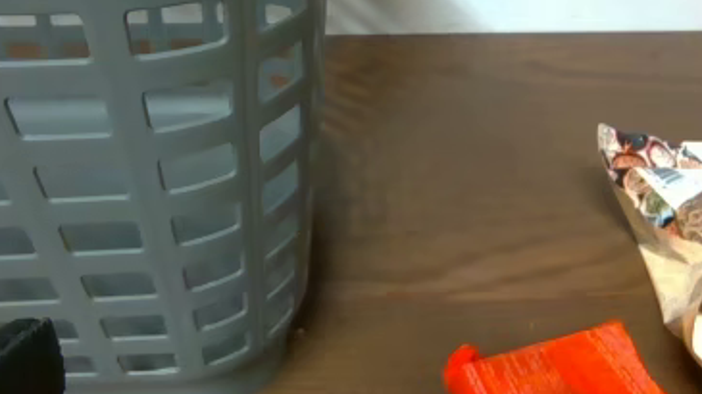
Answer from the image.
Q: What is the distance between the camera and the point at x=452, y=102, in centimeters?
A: Looks like 50.3 cm.
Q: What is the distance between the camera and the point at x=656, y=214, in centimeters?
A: Looks like 32.8 cm.
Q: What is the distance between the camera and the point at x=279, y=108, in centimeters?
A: Looks like 19.1 cm.
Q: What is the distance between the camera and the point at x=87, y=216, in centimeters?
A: Looks like 18.8 cm.
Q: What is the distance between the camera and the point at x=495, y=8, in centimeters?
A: Looks like 60.0 cm.
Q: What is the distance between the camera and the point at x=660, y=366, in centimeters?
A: Looks like 29.3 cm.
